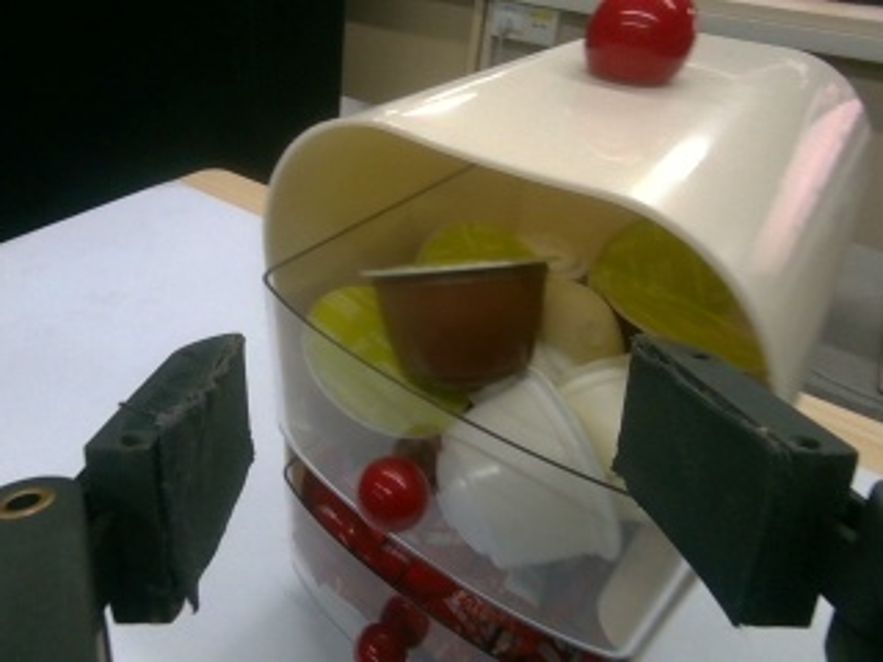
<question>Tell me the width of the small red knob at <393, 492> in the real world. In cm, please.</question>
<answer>1.6 cm</answer>
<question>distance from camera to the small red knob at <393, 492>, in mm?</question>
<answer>134 mm</answer>
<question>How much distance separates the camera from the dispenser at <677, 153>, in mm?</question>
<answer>116 mm</answer>
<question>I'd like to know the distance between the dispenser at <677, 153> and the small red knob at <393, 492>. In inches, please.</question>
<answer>3.6 in</answer>
